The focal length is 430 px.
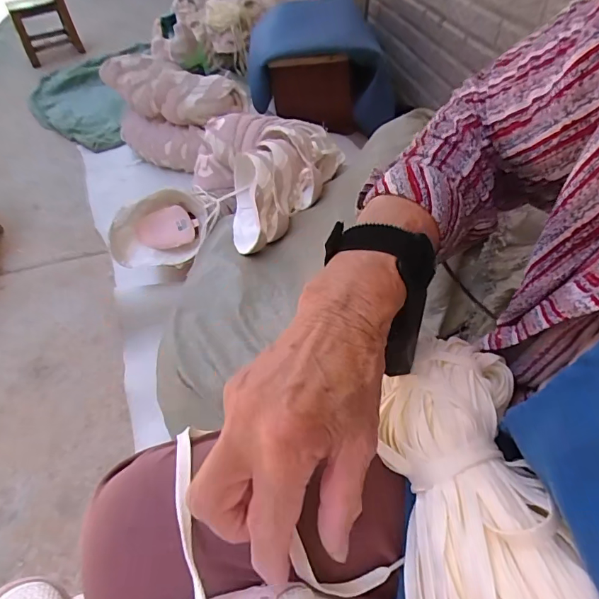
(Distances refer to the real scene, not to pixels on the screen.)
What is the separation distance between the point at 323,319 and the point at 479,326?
1.422 feet

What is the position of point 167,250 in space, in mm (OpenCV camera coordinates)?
(-282, -105, 925)

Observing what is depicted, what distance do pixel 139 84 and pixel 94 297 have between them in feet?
2.42

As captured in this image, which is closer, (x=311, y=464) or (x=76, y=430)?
(x=311, y=464)

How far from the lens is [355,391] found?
0.20 metres

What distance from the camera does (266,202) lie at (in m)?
0.80

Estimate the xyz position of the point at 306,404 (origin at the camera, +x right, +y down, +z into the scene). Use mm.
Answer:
(3, 46, 191)

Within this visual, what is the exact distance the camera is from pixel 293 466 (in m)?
0.18

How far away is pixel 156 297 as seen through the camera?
2.954 feet

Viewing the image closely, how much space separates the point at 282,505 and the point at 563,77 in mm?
249

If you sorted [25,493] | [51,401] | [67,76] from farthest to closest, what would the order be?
[67,76] → [51,401] → [25,493]

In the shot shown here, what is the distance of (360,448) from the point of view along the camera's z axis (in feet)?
0.68

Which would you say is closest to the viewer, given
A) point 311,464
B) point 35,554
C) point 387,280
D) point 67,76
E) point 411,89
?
point 311,464

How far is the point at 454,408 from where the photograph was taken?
0.840ft

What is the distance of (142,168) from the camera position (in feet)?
4.96

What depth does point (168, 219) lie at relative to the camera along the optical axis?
2.992 feet

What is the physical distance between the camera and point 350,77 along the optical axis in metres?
1.36

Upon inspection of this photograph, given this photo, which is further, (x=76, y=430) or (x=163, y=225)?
(x=163, y=225)

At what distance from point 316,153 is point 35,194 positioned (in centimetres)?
105.5

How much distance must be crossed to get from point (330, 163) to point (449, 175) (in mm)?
722

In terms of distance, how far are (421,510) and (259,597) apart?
0.321 feet

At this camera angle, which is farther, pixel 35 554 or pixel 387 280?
pixel 35 554

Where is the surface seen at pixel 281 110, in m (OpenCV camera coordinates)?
(-0.066, -0.691, 1.579)
